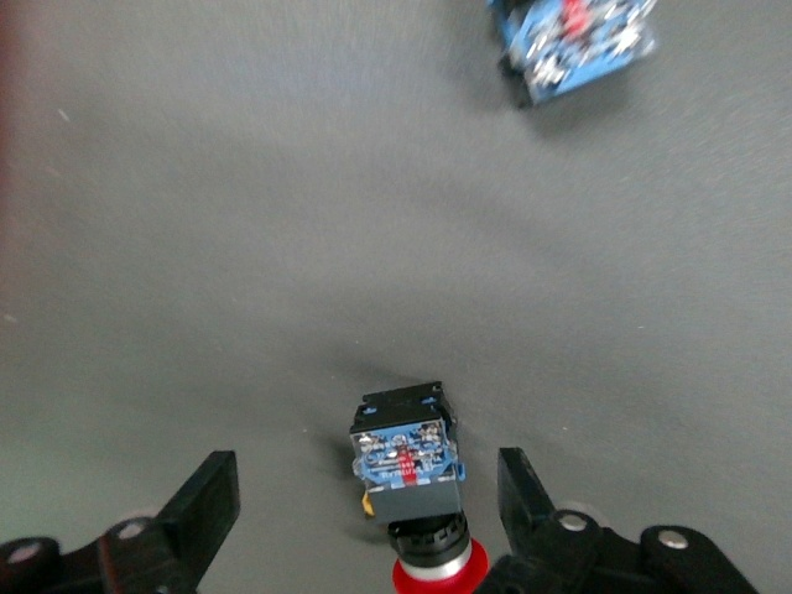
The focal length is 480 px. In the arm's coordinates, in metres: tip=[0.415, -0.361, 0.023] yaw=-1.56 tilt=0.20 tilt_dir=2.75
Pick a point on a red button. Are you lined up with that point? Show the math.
Red button: at (411, 475)
Spot straight below the gripper: (369, 483)
Error right in the image ≈ 0.014 m
Error up in the image ≈ 0.008 m
Image right, in the arm's axes = (cos(yaw), sin(yaw)) = (cos(-1.56), sin(-1.56)) = (0.011, -1.000)
Image up, in the arm's axes = (-sin(yaw), cos(yaw)) = (1.000, 0.011)
Move = error right × image right + error up × image up = 0.014 × (0.011, -1.000) + 0.008 × (1.000, 0.011) = (0.008, -0.014) m
Target = tip + move = (0.415, -0.361) + (0.008, -0.014) = (0.423, -0.375) m
Distance to move = √(0.008² + (-0.014)²) = 0.016 m
Lined up (within 0.02 m)? 0.016 < 0.02, so yes
